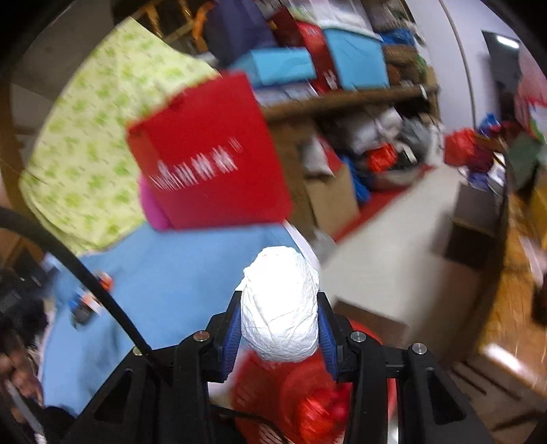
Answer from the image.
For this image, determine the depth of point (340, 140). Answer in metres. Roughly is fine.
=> 0.98
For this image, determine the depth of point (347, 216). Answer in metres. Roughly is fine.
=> 1.02
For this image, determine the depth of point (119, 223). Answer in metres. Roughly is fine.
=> 0.89
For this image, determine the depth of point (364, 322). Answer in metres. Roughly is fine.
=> 0.41
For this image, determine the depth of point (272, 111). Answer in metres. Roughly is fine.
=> 0.52
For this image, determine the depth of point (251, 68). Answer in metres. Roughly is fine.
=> 0.46
